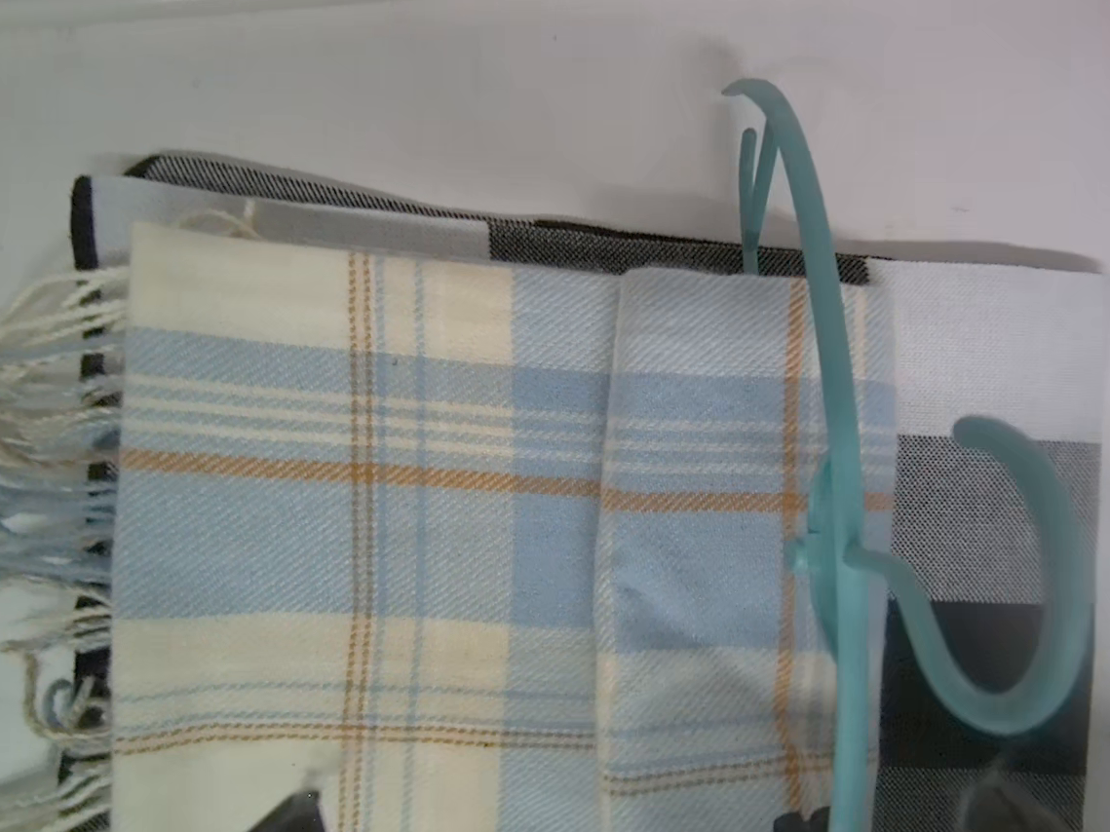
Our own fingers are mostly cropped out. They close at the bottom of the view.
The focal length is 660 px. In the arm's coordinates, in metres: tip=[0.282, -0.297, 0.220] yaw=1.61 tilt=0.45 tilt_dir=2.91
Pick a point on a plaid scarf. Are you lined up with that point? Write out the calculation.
Plaid scarf: pixel (357, 527)
Where the gripper would land: (600, 567)
Offset right in the picture ≈ -0.096 m
Offset up in the picture ≈ 0.015 m
Picture right, in the arm's axes = (cos(yaw), sin(yaw)) = (cos(1.61), sin(1.61)) = (-0.039, 0.999)
Picture up, in the arm's axes = (-sin(yaw), cos(yaw)) = (-0.999, -0.039)
Move = offset right * picture right + offset up * picture up = -0.096 * (-0.039, 0.999) + 0.015 * (-0.999, -0.039) = (-0.011, -0.096) m
Goal = tip + move = (0.282, -0.297) + (-0.011, -0.096) = (0.271, -0.393) m
Distance to move = sqrt((-0.011)^2 + (-0.096)^2) = 0.097 m
Lined up (within 0.02 m)? 0.097 >= 0.02, so no
